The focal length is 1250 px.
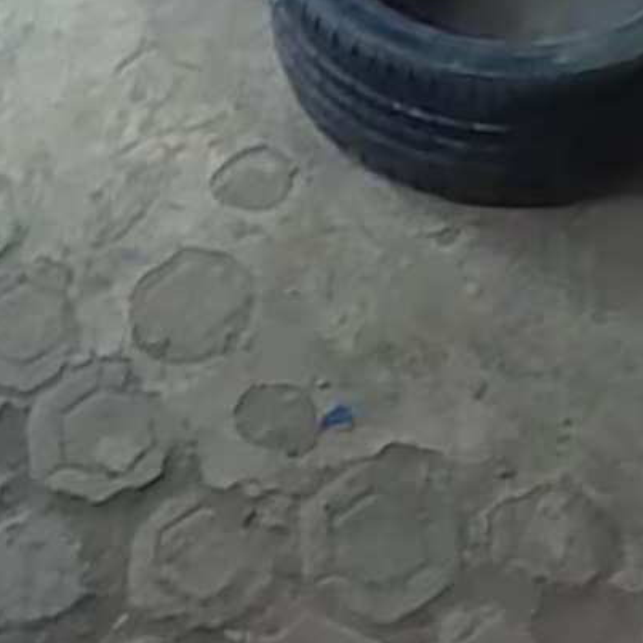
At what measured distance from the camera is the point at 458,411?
61.18 inches

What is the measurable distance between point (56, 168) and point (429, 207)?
517mm

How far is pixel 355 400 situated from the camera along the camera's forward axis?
1.566 meters

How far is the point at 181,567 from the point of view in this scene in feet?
4.746

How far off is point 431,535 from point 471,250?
1.332 ft

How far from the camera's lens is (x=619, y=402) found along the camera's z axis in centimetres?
159.5

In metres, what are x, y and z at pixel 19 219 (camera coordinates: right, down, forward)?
(-0.406, -0.136, 1.684)

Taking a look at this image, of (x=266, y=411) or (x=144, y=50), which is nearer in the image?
(x=266, y=411)

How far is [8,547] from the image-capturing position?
57.50 inches

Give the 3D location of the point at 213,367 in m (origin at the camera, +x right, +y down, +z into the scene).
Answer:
(-0.135, 0.057, 1.567)

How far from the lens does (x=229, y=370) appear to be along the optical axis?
156.9cm

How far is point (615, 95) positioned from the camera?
5.469 feet

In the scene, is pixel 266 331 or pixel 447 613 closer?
pixel 447 613

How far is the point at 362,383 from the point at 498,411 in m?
0.173

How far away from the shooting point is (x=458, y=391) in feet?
5.147

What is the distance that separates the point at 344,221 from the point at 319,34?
0.810 ft

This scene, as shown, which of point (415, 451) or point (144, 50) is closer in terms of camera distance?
point (415, 451)

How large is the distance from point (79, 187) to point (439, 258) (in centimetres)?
50.0

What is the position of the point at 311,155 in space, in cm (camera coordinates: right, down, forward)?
(-1.5, -23.1, 175.6)

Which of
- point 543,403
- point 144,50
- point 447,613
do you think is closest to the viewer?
point 447,613

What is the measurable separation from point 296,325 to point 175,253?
0.629ft

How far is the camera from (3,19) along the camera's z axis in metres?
1.895

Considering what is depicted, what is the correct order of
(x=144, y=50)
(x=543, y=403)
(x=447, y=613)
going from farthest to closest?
(x=144, y=50)
(x=543, y=403)
(x=447, y=613)
